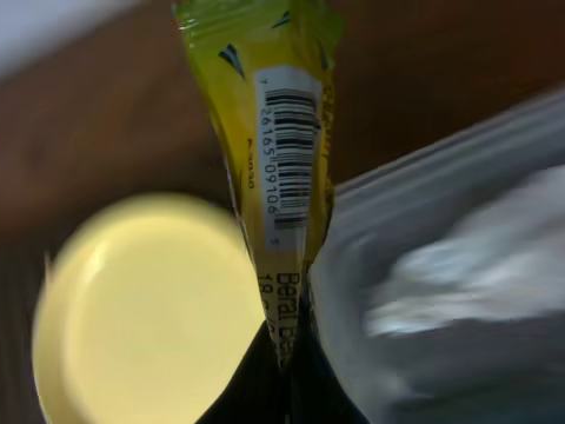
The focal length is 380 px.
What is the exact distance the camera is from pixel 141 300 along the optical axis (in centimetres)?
27.2

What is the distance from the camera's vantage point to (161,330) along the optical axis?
10.48 inches

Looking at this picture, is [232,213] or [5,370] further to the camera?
[5,370]

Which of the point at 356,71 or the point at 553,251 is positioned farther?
the point at 356,71

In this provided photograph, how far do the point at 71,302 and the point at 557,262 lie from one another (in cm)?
31.1

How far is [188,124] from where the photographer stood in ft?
0.94

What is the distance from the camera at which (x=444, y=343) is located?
21.6cm

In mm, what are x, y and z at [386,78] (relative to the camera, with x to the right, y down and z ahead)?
(70, -90, 258)

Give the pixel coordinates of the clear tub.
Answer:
(497, 271)

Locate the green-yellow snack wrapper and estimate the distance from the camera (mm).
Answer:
(273, 140), 82 mm

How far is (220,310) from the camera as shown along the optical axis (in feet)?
0.83

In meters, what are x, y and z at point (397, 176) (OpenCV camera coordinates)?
(0.073, -0.023, 0.244)

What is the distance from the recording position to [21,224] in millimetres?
309

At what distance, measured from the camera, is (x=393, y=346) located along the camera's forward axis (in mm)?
223

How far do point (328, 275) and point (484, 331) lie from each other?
0.302ft

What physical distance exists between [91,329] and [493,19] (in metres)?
0.35

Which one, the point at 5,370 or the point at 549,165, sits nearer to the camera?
the point at 549,165

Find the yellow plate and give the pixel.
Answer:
(143,318)

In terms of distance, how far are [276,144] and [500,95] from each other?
217 mm

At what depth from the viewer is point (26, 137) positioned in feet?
1.06
